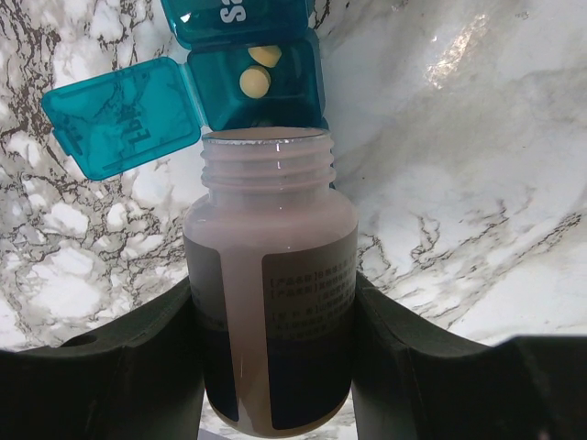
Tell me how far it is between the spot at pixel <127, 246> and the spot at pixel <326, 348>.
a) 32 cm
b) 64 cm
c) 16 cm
c)
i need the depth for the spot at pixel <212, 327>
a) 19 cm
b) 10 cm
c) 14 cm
b)
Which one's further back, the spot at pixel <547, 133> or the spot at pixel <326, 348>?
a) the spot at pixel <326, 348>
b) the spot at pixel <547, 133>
b)
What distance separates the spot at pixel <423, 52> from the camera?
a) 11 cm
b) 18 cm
a)
